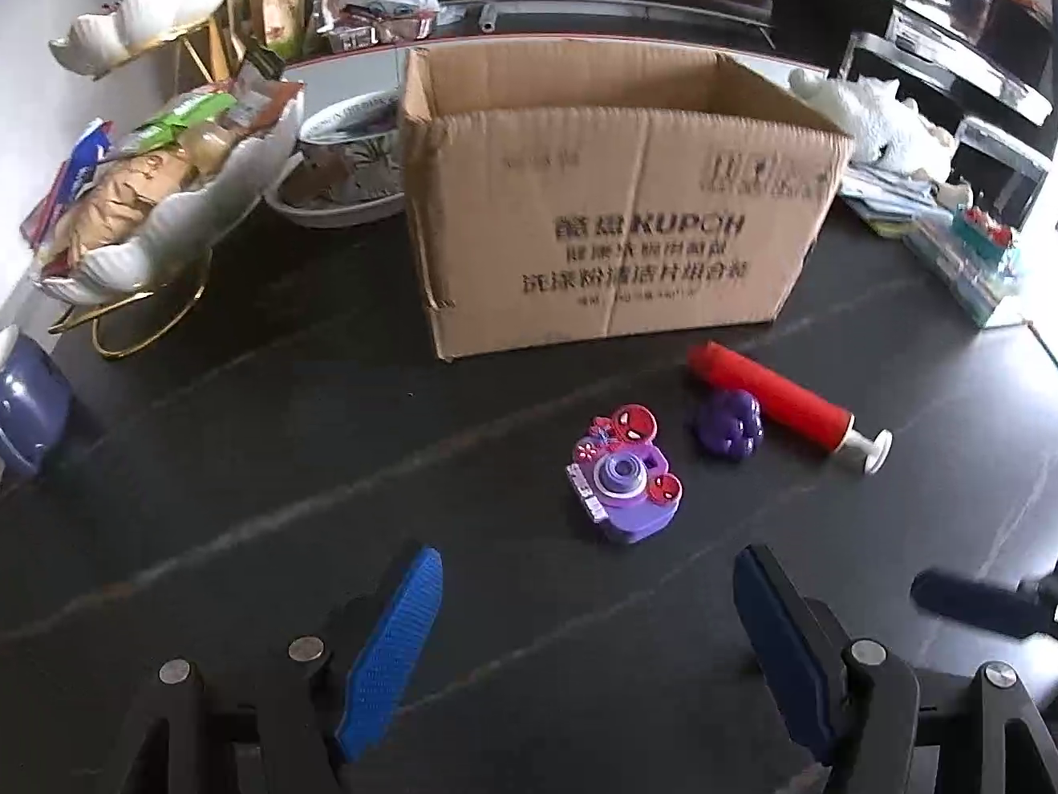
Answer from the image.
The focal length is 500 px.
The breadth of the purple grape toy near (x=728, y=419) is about 3.7 centimeters.
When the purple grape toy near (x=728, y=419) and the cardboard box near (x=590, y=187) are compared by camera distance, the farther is the purple grape toy.
